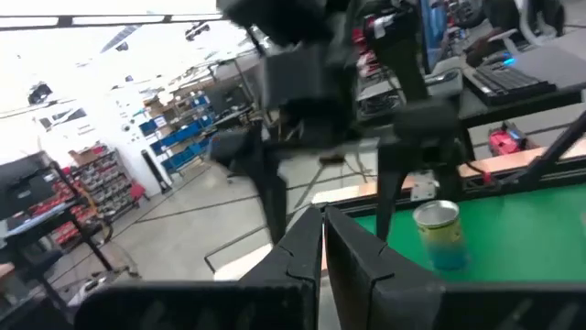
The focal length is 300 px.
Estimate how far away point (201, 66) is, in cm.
535.4
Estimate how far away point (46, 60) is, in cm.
430.7
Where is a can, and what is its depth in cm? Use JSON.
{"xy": [436, 214], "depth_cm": 48.5}
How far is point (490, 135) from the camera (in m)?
1.953
